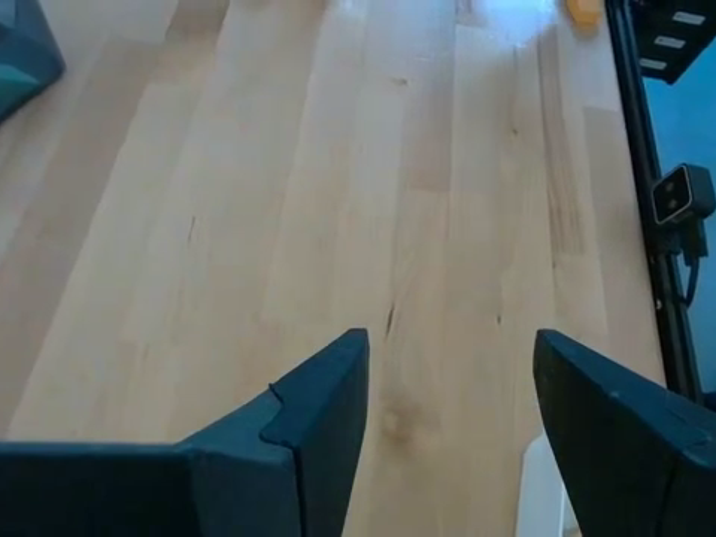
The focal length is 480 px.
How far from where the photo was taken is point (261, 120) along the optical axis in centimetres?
45.8

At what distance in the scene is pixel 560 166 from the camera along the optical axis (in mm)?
473

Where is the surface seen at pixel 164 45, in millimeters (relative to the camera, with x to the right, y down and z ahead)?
(-185, -215, 485)

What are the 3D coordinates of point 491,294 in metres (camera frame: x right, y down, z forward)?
(0.114, 0.022, 0.403)

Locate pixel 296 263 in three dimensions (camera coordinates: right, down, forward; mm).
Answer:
(-49, -4, 398)

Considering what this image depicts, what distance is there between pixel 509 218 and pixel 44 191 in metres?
0.390

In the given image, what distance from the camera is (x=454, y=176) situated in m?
0.453

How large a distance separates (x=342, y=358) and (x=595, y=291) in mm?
391

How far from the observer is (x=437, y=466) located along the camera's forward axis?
1.118ft

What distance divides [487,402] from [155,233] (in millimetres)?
291

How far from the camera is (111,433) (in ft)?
1.090

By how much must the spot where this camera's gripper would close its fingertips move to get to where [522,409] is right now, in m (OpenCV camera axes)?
(0.108, 0.090, 0.256)

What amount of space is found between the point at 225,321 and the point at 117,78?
10.26 inches

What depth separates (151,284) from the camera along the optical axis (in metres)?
0.379

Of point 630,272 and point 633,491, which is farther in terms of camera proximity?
point 630,272

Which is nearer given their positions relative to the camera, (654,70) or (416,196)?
(416,196)

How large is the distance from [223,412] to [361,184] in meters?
0.222

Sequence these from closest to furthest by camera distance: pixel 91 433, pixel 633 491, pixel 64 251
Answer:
pixel 633 491 → pixel 91 433 → pixel 64 251

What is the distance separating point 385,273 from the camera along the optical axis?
40.2cm

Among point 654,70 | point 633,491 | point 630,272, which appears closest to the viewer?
point 633,491

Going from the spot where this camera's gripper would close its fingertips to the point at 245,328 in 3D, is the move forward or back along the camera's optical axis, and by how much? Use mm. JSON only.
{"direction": "forward", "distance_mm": 263}

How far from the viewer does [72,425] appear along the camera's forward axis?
0.332m

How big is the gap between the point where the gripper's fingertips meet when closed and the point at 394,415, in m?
0.261

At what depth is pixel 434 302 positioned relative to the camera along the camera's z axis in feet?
1.297

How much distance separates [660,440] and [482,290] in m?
0.354

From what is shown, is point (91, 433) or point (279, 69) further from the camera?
point (279, 69)

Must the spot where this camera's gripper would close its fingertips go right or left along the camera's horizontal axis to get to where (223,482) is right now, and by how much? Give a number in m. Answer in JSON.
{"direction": "left", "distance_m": 0.033}
